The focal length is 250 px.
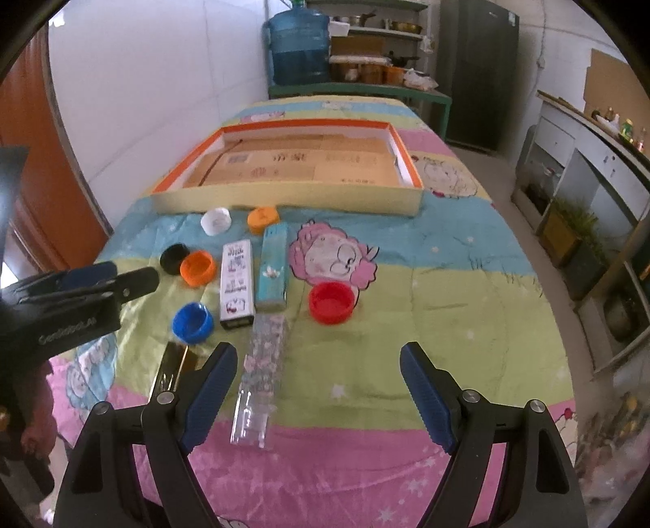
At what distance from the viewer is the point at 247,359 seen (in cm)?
13.2

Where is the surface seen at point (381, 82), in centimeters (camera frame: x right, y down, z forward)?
(27.4, -87.6, 84.4)

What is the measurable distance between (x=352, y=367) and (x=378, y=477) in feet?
0.23

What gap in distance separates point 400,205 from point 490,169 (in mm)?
1901

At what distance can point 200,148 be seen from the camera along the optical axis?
1.043 ft

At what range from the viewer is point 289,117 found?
478 millimetres

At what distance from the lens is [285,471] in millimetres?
105

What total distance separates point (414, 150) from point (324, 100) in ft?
1.42

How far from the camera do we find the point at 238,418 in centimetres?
11.2

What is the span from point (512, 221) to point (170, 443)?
5.057ft

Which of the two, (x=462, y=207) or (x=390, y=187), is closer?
(x=390, y=187)

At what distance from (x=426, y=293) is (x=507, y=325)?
0.243 ft

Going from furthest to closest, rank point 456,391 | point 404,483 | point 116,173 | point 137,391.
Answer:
point 116,173
point 137,391
point 404,483
point 456,391

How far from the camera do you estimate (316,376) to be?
0.14 m

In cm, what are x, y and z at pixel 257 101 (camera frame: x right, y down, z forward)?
(-23.3, -65.4, 73.8)

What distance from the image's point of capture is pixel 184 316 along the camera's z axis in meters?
0.16

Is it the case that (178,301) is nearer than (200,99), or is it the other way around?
(178,301)

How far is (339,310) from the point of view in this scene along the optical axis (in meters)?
0.17

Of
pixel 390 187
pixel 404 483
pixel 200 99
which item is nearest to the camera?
pixel 404 483

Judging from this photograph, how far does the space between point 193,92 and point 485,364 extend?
641 millimetres

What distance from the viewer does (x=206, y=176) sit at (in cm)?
29.5

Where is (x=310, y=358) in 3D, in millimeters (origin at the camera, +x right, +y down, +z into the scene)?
(-6, 49, 149)

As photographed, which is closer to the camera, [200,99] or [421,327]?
[421,327]
